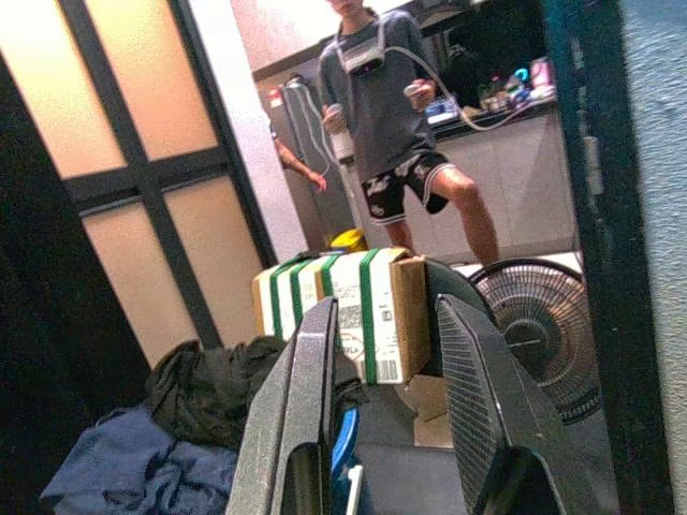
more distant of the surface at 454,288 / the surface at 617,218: The surface at 454,288.
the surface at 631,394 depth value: 329 millimeters.
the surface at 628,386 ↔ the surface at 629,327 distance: 56 millimeters.
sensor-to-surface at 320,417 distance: 68 millimeters.
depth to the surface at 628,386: 330 millimeters.
